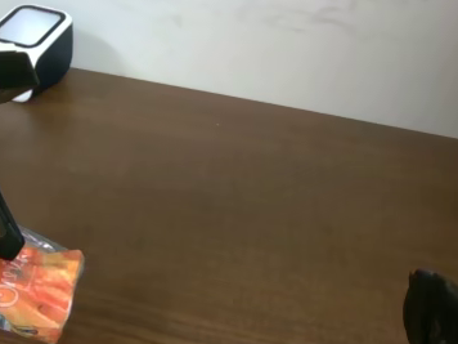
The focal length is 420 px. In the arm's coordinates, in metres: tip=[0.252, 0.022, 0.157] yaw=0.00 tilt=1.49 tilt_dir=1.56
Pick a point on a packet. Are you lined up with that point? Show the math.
Packet: at (32, 278)
Spot straight below the gripper: below the image
Offset right in the image ≈ -0.077 m
Offset up in the image ≈ 0.108 m
Image right, in the arm's axes = (cos(yaw), sin(yaw)) = (cos(0.00), sin(0.00)) = (1.000, 0.000)
Image up, in the arm's axes = (-sin(yaw), cos(yaw)) = (0.000, 1.000)
Move = offset right × image right + offset up × image up = -0.077 × (1.000, 0.000) + 0.108 × (0.000, 1.000) = (-0.077, 0.108) m
Target = tip + move = (0.252, 0.022) + (-0.077, 0.108) = (0.175, 0.130) m
Length of the move = √((-0.077)² + 0.108²) = 0.133 m
Lined up (within 0.02 m)? 0.133 ≥ 0.02, so no
